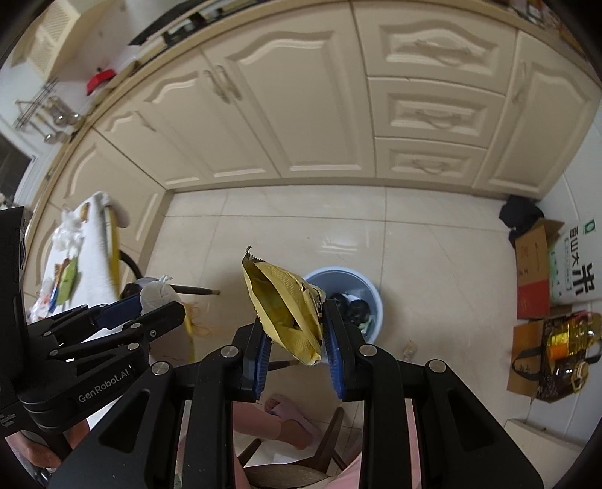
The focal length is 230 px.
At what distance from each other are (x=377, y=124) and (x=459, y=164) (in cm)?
32.4

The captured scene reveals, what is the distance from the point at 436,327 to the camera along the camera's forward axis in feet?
2.087

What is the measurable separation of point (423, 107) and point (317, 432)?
1.040m

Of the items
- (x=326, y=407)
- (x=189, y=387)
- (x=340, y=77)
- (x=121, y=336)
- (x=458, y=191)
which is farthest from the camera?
(x=458, y=191)

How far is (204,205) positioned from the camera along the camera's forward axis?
1164mm

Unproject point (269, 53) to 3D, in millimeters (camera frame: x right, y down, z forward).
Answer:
(-62, -466, 415)

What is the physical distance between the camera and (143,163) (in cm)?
96.6

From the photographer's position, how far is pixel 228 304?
2.968 feet

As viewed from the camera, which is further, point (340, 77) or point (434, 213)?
point (434, 213)

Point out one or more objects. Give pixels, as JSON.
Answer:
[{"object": "net bag", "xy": [564, 346]}]

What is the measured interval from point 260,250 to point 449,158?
799 millimetres

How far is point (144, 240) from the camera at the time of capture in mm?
1126

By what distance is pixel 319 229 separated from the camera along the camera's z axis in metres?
0.900

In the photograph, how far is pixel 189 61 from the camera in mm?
433

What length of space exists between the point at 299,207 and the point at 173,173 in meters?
0.688

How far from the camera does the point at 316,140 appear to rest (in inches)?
27.64

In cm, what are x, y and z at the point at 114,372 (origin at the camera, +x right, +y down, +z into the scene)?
(-9.3, 6.5, 7.8)
